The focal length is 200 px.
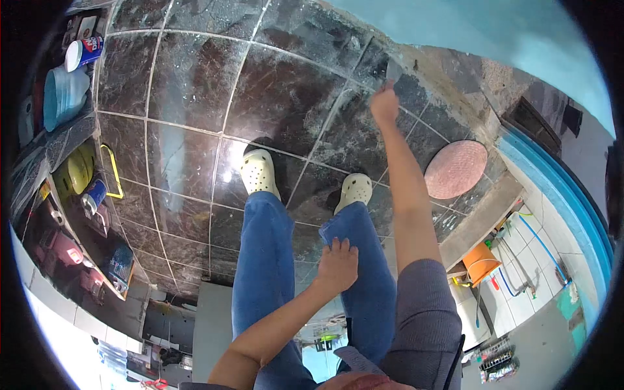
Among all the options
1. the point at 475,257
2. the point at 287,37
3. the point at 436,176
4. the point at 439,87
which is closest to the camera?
the point at 287,37

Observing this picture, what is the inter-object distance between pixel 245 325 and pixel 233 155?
20.37 inches

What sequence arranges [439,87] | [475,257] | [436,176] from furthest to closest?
[475,257], [436,176], [439,87]

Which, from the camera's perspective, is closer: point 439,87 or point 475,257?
point 439,87

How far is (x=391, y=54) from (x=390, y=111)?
241 millimetres

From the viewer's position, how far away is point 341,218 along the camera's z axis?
0.711m

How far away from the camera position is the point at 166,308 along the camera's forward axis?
1.155 metres

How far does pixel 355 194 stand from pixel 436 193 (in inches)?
19.19

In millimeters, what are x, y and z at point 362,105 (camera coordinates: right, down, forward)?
(145, -268, 583)

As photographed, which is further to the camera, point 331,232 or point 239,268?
point 331,232

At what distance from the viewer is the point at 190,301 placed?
53.02 inches

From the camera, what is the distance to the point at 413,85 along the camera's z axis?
54.0cm

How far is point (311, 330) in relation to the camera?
9.146 ft

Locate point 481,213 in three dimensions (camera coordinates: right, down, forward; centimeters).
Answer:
(113.0, 15.6, 101.7)

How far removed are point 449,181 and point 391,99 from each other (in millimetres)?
668

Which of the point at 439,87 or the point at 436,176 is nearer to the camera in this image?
the point at 439,87

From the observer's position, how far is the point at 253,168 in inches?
23.22

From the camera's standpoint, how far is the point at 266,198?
0.612m

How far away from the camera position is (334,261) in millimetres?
390

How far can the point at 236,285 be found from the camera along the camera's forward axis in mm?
403

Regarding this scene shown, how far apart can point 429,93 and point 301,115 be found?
454 millimetres

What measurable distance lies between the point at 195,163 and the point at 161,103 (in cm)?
25.4

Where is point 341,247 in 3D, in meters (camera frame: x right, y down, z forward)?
(0.055, 0.127, 0.432)
